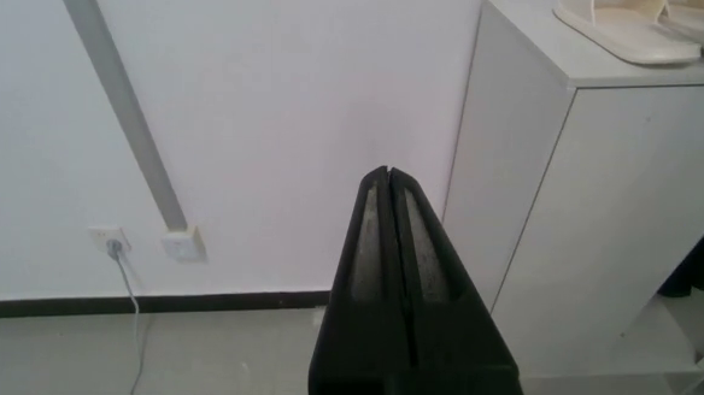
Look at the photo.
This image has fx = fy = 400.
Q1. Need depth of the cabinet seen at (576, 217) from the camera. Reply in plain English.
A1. Relative to the camera, the cabinet seen at (576, 217) sits at a depth of 40.9 centimetres.

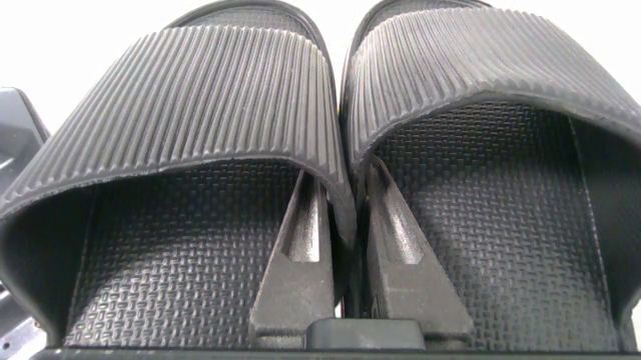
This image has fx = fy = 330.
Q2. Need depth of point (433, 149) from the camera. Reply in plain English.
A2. Relative to the camera, point (433, 149) sits at a depth of 14.2 centimetres.

